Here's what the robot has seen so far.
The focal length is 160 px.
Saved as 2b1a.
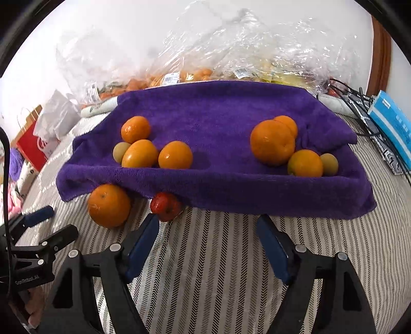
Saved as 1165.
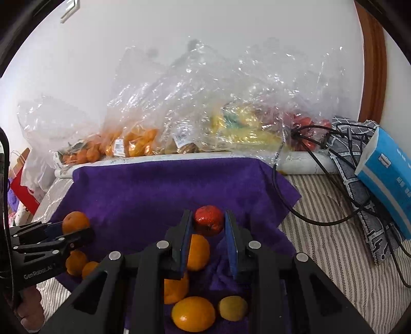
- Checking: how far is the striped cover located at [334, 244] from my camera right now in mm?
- around 125 mm
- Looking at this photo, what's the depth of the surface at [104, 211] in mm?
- around 206 mm
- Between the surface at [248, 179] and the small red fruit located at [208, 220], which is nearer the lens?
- the small red fruit located at [208, 220]
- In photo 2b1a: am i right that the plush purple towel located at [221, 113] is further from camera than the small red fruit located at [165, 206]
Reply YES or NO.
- YES
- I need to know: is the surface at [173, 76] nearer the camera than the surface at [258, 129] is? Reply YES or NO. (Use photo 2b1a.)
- NO
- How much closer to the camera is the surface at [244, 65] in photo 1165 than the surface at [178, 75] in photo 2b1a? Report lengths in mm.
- 44 mm
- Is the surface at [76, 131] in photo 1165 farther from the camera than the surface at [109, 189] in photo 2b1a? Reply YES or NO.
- YES
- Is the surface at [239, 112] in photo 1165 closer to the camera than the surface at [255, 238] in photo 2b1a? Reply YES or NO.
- NO
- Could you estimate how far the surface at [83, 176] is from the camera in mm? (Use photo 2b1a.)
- around 134 mm
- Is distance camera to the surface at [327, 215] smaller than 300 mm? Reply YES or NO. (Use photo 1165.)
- YES
